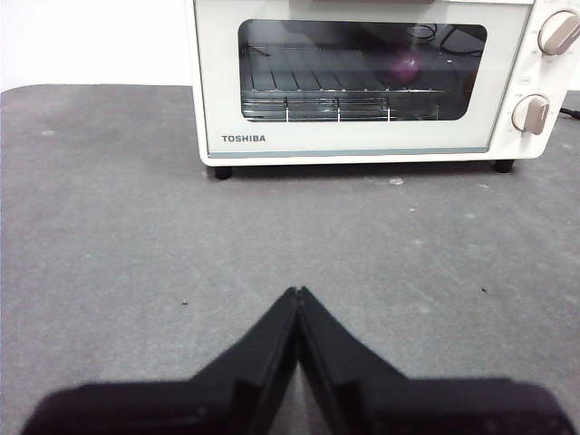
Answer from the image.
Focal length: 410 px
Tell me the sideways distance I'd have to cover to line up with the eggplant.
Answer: right by 9.9 cm
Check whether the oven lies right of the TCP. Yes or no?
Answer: yes
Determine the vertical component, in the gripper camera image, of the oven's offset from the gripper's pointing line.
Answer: up by 5.6 cm
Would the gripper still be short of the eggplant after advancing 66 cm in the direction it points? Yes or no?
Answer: no
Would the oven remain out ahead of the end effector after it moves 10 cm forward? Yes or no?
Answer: yes
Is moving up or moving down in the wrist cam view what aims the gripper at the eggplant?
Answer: up
